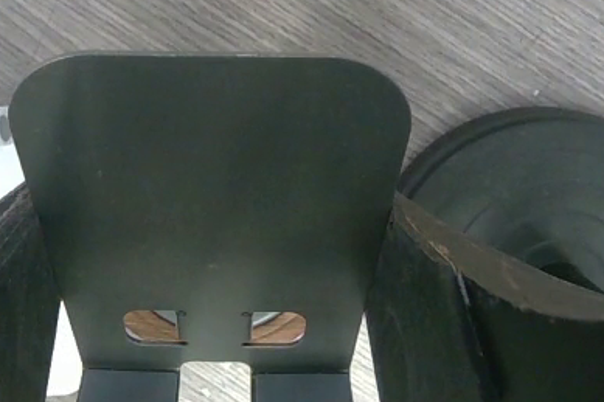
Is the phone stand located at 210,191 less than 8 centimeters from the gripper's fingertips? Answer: yes
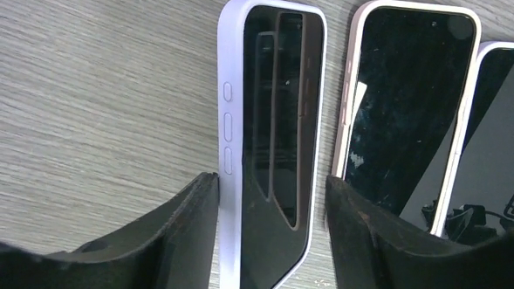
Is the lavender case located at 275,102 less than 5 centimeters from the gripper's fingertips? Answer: yes
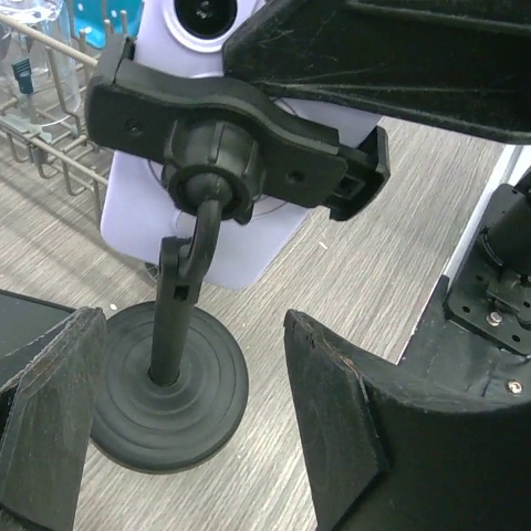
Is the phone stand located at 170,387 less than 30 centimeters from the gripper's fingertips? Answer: yes
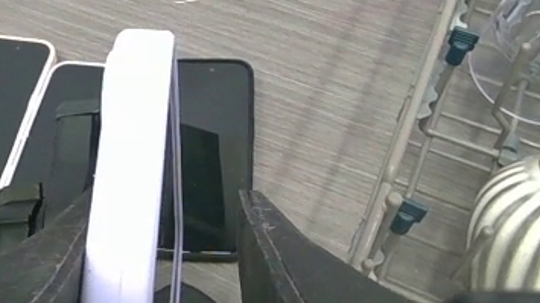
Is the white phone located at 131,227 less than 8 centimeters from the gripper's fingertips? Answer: yes
